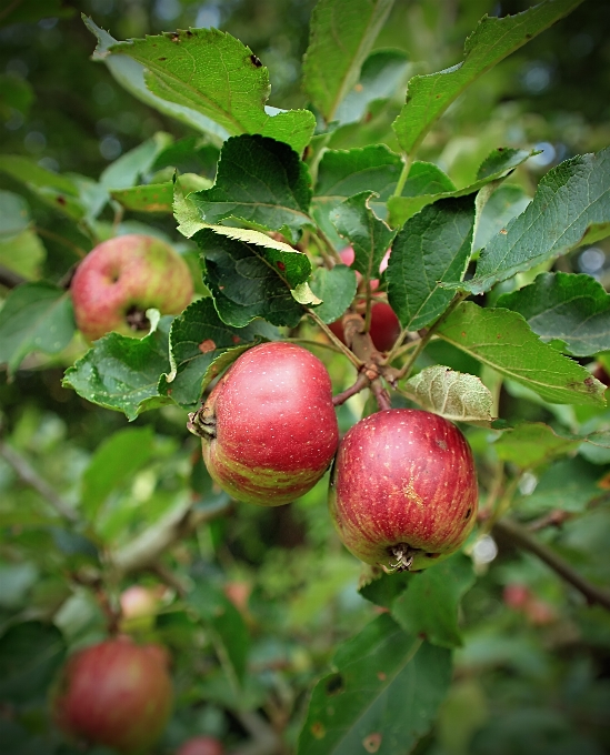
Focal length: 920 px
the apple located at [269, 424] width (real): 2.4 inches
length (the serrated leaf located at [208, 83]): 3.8 inches
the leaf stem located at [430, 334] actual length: 1.8 inches
